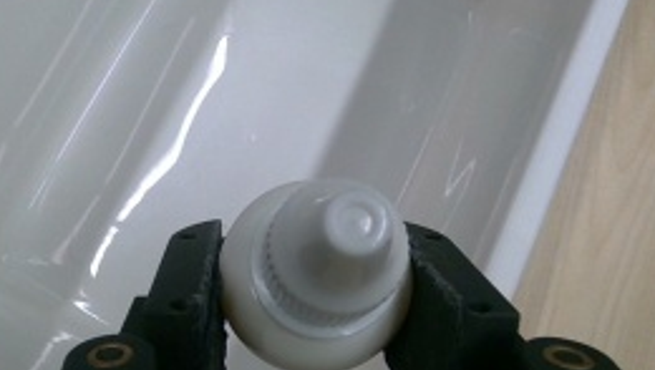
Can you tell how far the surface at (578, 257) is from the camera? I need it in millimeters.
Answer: 255
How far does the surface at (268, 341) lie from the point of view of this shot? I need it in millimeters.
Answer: 86
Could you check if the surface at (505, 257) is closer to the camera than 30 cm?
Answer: yes
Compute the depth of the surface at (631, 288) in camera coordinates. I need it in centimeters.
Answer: 25.3
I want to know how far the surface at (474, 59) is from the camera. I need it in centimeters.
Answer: 27.9
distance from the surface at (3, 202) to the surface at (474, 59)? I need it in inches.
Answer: 9.0
